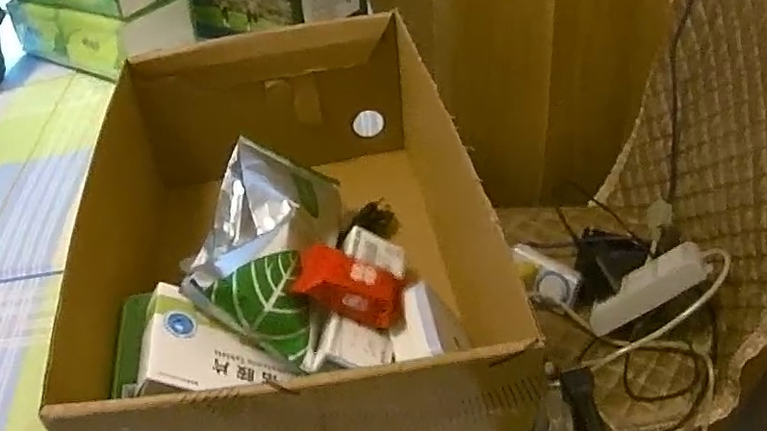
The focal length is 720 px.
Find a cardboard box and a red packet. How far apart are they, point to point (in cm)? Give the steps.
Cardboard box: pixel (342, 97), depth ≈ 55.6 cm
Red packet: pixel (347, 284), depth ≈ 38.5 cm
Gap across the image ≈ 14.7 cm
Depth gap = 55.6 − 38.5 = 17.1 cm
Total distance = √(gap across the image² + depth gap²) = √(14.7² + 17.1²) = 22.5 cm
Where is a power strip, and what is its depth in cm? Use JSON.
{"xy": [674, 271], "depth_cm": 74.9}
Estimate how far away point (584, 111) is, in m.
1.02
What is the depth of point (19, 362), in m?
0.48
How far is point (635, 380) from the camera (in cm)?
78.8
